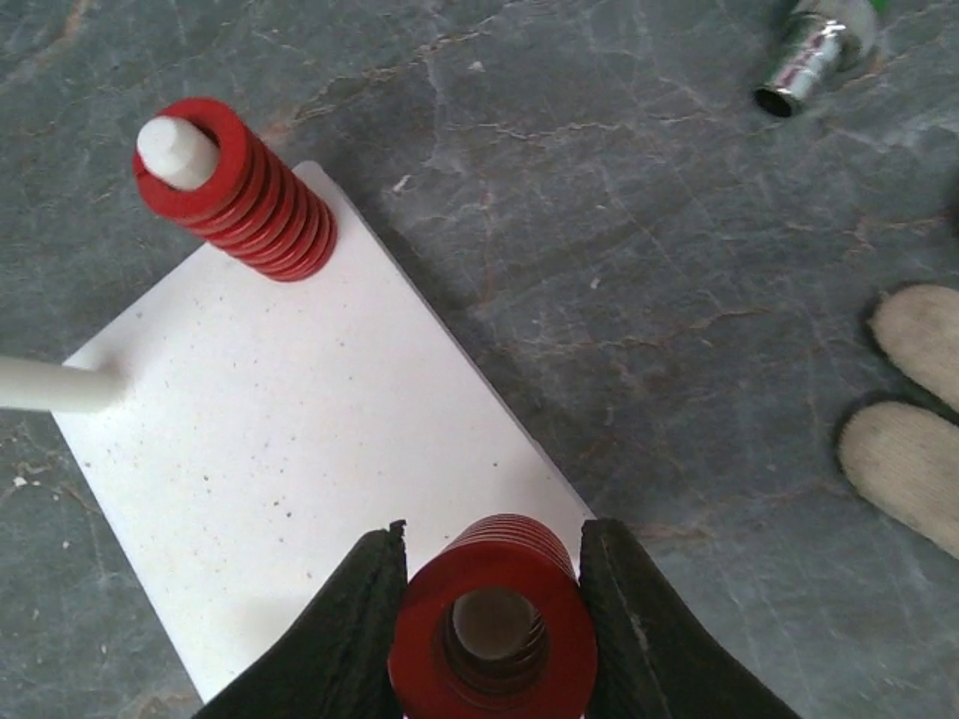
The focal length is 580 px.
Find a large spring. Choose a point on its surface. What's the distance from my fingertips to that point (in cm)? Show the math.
Where the fingertips would meet: pixel (480, 557), depth ≈ 9.6 cm
Large spring: pixel (558, 629), depth ≈ 7.7 cm
Ahead = object depth - fingertip depth = 7.7 - 9.6 = -1.9 cm
Right of the fingertips ≈ 1.0 cm
Down from the fingertips ≈ 0.3 cm
Straight-line distance = √(ahead² + right² + down²) = √((-1.9)² + 1.0² + 0.3²) = 2.2 cm
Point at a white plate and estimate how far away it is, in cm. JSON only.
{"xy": [300, 495], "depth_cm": 17.0}
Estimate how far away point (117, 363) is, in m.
0.188
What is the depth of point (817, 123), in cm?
16.9
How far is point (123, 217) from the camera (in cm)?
21.6
